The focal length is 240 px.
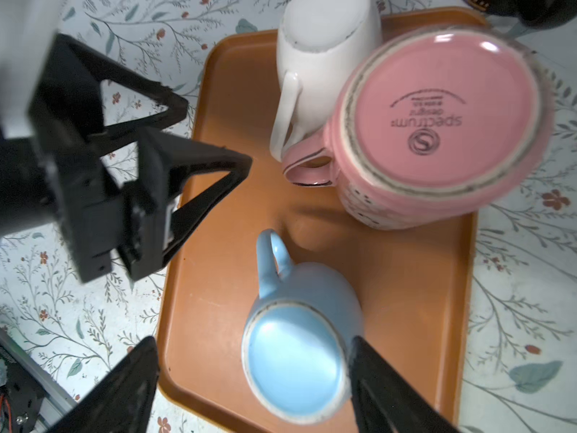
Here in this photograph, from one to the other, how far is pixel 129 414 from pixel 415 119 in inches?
6.16

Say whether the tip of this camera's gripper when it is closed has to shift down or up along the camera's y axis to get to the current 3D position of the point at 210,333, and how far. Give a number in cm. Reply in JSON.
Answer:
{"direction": "down", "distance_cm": 6.8}

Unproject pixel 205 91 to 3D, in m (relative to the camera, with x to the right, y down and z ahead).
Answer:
(-0.100, -0.140, 0.275)

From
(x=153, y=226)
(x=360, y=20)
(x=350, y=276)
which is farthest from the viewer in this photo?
(x=350, y=276)

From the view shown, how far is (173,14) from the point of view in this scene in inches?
12.10

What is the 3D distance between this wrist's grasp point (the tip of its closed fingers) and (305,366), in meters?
0.044

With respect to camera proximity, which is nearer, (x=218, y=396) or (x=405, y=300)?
(x=405, y=300)

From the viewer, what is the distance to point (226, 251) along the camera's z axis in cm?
25.4

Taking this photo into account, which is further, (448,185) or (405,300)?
(405,300)

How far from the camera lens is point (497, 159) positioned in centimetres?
11.1

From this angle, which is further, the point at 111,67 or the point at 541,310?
the point at 541,310

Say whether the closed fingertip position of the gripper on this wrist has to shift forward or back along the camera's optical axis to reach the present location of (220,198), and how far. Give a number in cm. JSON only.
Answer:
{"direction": "forward", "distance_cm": 4.7}

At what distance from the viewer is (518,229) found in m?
0.213

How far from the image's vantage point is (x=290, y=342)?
12.6 cm

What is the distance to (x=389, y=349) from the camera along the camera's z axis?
0.217m

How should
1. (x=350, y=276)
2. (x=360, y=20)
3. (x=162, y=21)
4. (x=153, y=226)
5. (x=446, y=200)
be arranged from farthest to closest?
1. (x=162, y=21)
2. (x=350, y=276)
3. (x=360, y=20)
4. (x=446, y=200)
5. (x=153, y=226)

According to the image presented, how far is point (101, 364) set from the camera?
0.909 feet

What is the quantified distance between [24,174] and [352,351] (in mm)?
137

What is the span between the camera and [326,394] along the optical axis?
123 mm

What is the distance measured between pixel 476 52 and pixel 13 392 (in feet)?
1.920

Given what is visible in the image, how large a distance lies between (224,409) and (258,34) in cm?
37.0

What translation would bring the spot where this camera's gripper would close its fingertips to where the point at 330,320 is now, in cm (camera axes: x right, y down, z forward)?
(3.6, 0.2, 3.7)

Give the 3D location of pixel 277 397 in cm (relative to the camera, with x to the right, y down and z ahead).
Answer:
(-0.7, 8.8, 12.8)

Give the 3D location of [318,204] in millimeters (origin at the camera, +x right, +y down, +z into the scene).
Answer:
(27, -11, 240)

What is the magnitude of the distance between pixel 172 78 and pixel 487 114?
325 millimetres

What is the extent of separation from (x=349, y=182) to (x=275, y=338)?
0.085m

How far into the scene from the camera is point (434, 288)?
21.5 centimetres
